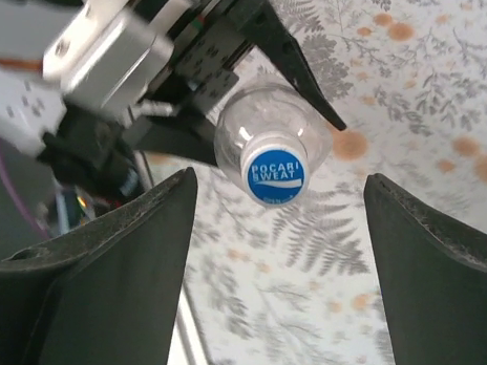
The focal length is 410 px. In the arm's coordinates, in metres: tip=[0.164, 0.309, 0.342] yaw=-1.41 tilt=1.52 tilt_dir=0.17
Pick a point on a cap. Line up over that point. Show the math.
Cap: pixel (274, 157)
Spot straight below the gripper: (346, 343)
Error right in the image ~ -0.006 m
Error up in the image ~ 0.021 m
Image right, in the arm's axes = (cos(yaw), sin(yaw)) = (cos(-1.41), sin(-1.41)) = (0.160, -0.987)
Image up, in the arm's axes = (-sin(yaw), cos(yaw)) = (0.987, 0.160)
Move = error right * image right + error up * image up = -0.006 * (0.160, -0.987) + 0.021 * (0.987, 0.160) = (0.020, 0.009) m
Goal = tip + move = (0.164, 0.309) + (0.020, 0.009) = (0.184, 0.318) m
Distance to move = sqrt(0.020**2 + 0.009**2) = 0.022 m
Lined up before the move (within 0.02 m)? 0.022 >= 0.02, so no
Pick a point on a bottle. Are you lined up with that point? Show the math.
Bottle: pixel (272, 136)
Spot straight below the gripper: (346, 343)
Error right in the image ~ -0.009 m
Error up in the image ~ 0.035 m
Image right, in the arm's axes = (cos(yaw), sin(yaw)) = (cos(-1.41), sin(-1.41)) = (0.160, -0.987)
Image up, in the arm's axes = (-sin(yaw), cos(yaw)) = (0.987, 0.160)
Move = error right * image right + error up * image up = -0.009 * (0.160, -0.987) + 0.035 * (0.987, 0.160) = (0.033, 0.014) m
Goal = tip + move = (0.164, 0.309) + (0.033, 0.014) = (0.197, 0.323) m
Distance to move = sqrt(0.033**2 + 0.014**2) = 0.036 m
Lined up (within 0.02 m)? 0.036 >= 0.02, so no
